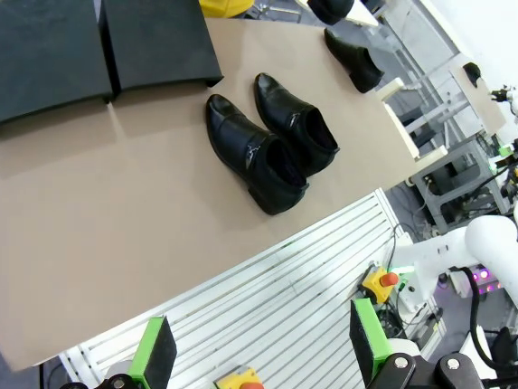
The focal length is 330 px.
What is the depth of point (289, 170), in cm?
58.9
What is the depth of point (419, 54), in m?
3.241
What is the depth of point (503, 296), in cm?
311.6
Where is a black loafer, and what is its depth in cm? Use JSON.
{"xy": [292, 118], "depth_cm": 66.3}
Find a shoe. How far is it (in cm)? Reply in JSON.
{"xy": [256, 154], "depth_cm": 56.3}
